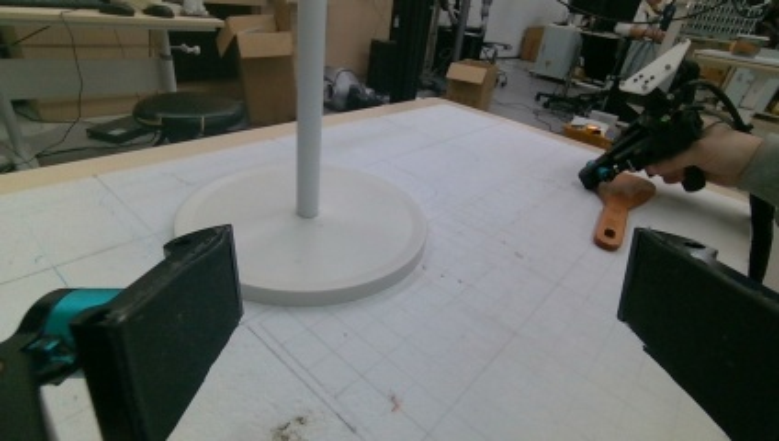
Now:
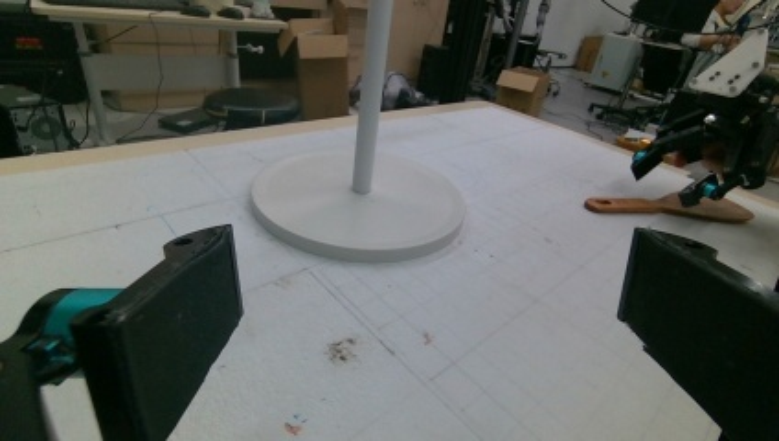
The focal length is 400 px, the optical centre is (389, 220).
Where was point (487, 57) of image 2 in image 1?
[435, 50]
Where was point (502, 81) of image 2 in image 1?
[451, 74]
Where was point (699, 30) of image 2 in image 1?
[631, 19]
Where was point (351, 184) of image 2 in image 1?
[296, 207]
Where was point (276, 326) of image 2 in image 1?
[203, 411]
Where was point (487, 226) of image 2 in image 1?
[452, 244]
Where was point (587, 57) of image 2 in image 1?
[530, 48]
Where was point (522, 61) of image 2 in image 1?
[470, 53]
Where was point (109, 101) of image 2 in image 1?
[25, 112]
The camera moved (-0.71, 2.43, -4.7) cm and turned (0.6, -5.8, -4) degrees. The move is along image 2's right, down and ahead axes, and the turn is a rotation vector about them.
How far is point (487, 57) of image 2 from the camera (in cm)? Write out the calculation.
In image 1: (435, 50)
Lens distortion: small
With the camera's turn undone = (435, 50) rotated by (-0.6, 5.8, 4) degrees = (488, 57)
Shift in x = 488 − 487 = 1 px, too small to triangulate
Depth ≈ 355.1 cm
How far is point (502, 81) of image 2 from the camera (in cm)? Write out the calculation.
In image 1: (451, 74)
Lens distortion: small
With the camera's turn undone = (451, 74) rotated by (-0.6, 5.8, 4) degrees = (503, 82)
Shift in x = 503 − 502 = 1 px, too small to triangulate
Depth ≈ 303.6 cm
